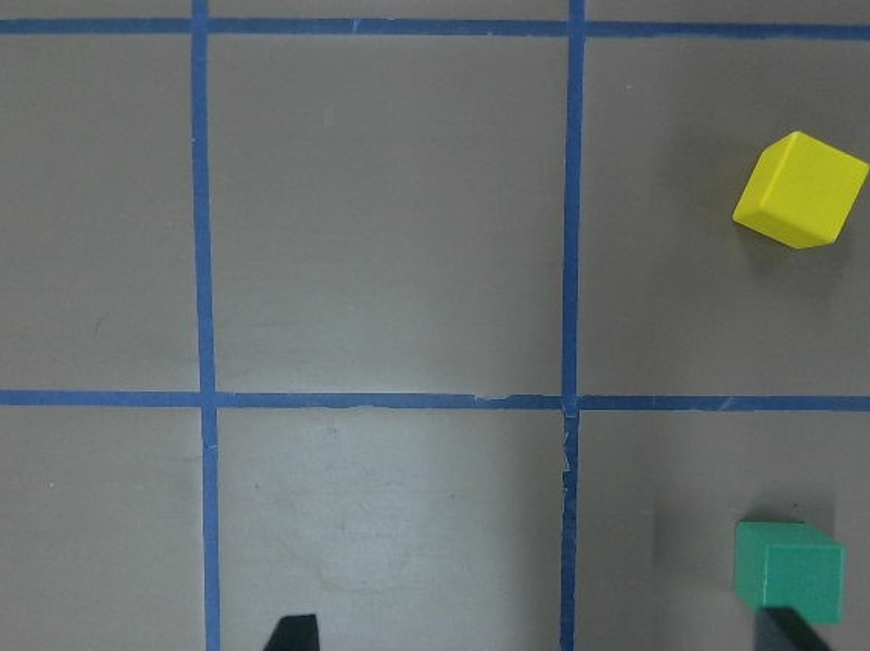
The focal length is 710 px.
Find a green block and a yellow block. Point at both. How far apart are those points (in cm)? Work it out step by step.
Green block: at (787, 564), depth ≈ 43.3 cm
Yellow block: at (804, 183), depth ≈ 41.6 cm
Offset in the image plane ≈ 22.7 cm
Depth offset = 43.3 − 41.6 = 1.7 cm
Distance = √(offset in the image plane² + depth offset²) = √(22.7² + 1.7²) = 22.8 cm
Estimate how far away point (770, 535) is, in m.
0.453
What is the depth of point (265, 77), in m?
0.459
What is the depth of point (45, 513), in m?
0.482
